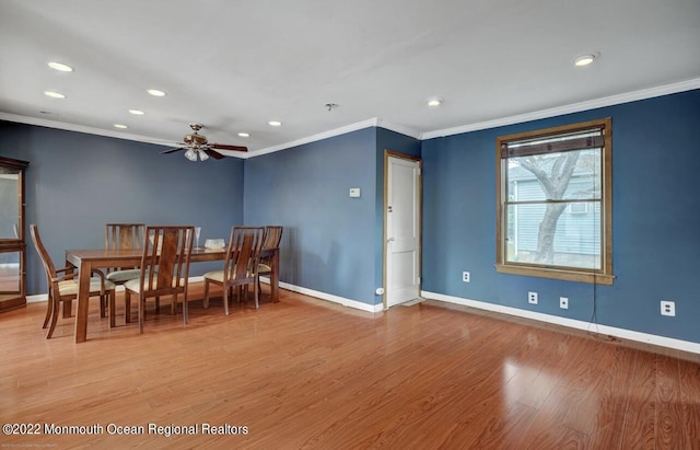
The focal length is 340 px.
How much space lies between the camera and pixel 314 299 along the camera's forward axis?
4.70m

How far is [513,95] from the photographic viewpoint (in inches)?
128

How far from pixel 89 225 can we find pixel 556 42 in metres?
5.68

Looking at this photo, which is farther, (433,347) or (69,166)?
(69,166)

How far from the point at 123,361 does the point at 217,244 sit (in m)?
1.79

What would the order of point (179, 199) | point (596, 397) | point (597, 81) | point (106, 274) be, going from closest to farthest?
1. point (596, 397)
2. point (597, 81)
3. point (106, 274)
4. point (179, 199)

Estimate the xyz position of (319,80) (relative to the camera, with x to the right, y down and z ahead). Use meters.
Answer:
(-0.26, -1.26, 2.94)

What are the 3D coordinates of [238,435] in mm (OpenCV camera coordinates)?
(-578, 1094, 1749)

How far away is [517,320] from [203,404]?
3250mm

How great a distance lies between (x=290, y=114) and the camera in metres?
3.88

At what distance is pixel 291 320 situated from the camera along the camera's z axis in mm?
3709

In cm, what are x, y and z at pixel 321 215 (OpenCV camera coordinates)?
(-41, -14, 474)

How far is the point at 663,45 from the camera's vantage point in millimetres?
2287

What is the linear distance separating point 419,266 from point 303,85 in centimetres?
286

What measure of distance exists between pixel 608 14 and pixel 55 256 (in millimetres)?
6160

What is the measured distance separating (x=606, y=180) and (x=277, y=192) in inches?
170

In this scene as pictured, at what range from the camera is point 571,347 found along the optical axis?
2963 mm

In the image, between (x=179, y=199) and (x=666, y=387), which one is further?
(x=179, y=199)

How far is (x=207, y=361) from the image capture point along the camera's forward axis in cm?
262

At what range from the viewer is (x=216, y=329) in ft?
11.1

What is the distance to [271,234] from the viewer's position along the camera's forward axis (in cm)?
438

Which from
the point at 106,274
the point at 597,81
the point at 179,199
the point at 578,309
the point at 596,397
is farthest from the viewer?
the point at 179,199

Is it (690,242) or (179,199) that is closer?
(690,242)
